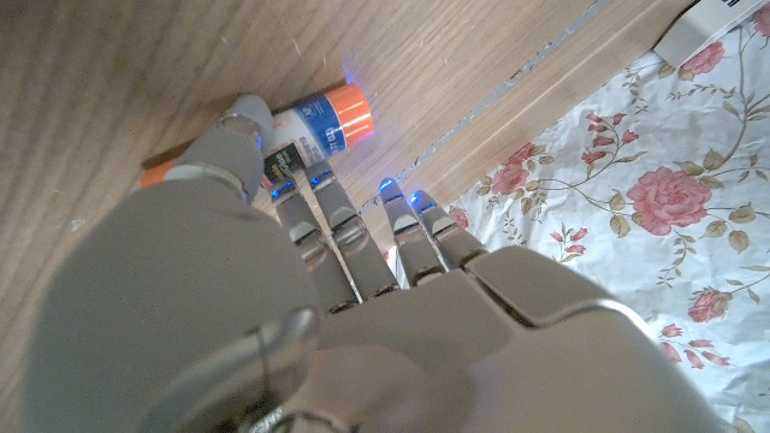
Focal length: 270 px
Operator: Range to the floral cloth located at (x=632, y=194) in mm? Just the number.
Robot: 379
Operator: Range to the orange cap located at (x=345, y=96) in mm? Just the number.
Robot: 130
Operator: Quick check: width of the orange cap located at (x=345, y=96) in mm? Just the number.
Robot: 16
Operator: What's the straight distance from the floral cloth located at (x=632, y=194) over to the orange cap located at (x=345, y=96) in mm? Just the number.
Robot: 448
